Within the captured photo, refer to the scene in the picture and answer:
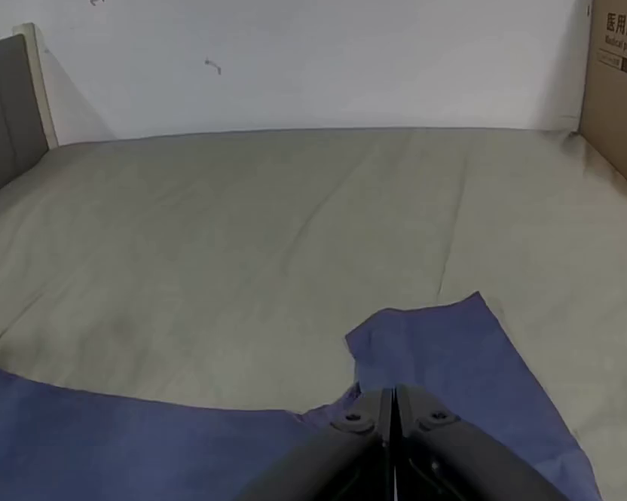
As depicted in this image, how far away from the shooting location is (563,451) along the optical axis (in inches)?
10.65

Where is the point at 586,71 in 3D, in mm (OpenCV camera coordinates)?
(637, -422, 808)

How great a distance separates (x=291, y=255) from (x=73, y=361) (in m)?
0.297

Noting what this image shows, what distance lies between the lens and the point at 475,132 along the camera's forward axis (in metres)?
0.898

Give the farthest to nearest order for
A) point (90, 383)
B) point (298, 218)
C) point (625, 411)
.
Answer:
point (298, 218)
point (90, 383)
point (625, 411)

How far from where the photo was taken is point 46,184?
897mm

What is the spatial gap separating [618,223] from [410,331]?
15.53 inches

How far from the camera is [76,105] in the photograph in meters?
1.122

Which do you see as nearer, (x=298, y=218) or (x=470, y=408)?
(x=470, y=408)

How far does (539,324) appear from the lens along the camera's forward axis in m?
0.397

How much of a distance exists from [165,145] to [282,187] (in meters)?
0.454

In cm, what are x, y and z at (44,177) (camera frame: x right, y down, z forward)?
(-68.3, -16.0, 94.5)

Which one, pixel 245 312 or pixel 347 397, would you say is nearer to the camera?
pixel 347 397

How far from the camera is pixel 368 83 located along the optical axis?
952mm

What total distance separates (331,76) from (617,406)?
0.895 meters

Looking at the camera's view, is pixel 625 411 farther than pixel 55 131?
No

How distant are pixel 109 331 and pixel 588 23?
110.3 cm

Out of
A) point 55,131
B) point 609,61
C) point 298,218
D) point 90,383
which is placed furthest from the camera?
point 55,131

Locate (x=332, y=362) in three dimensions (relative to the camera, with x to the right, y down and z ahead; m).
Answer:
(0.016, 0.106, 0.397)

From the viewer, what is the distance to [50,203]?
0.798 m

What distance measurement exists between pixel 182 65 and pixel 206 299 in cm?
76.2

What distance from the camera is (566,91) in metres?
0.860

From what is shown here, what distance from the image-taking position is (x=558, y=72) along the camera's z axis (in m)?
0.841
